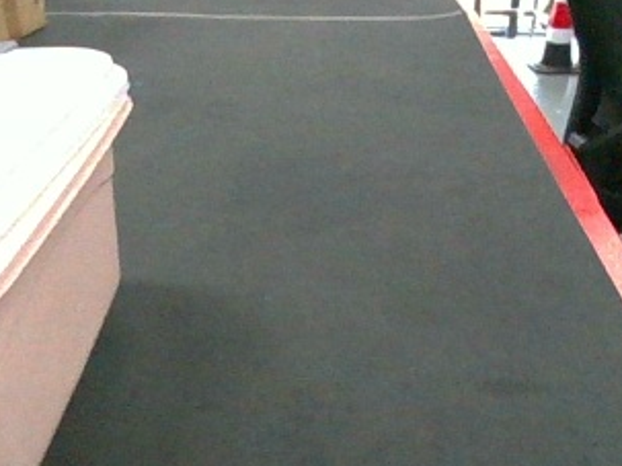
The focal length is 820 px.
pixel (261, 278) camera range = 61.9 centimeters
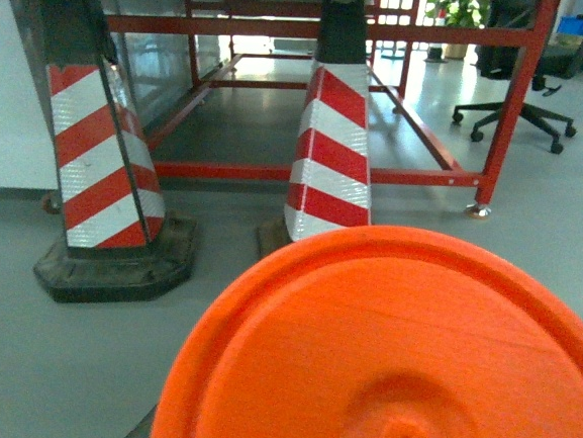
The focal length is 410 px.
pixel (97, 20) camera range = 81.6 centimeters
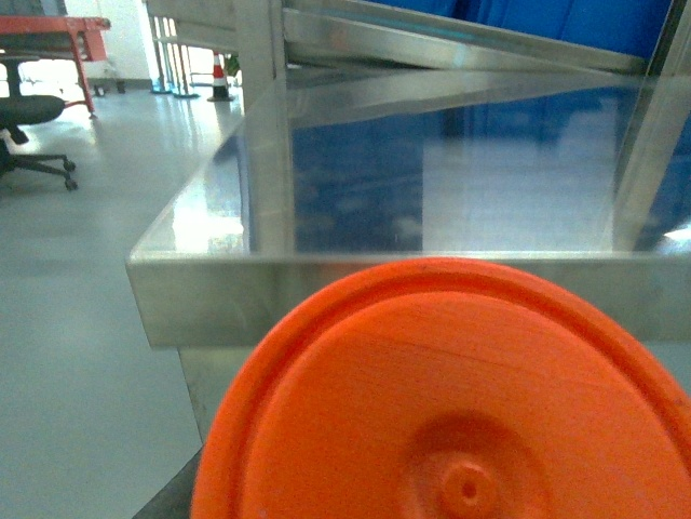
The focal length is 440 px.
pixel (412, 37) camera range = 62.6 centimeters
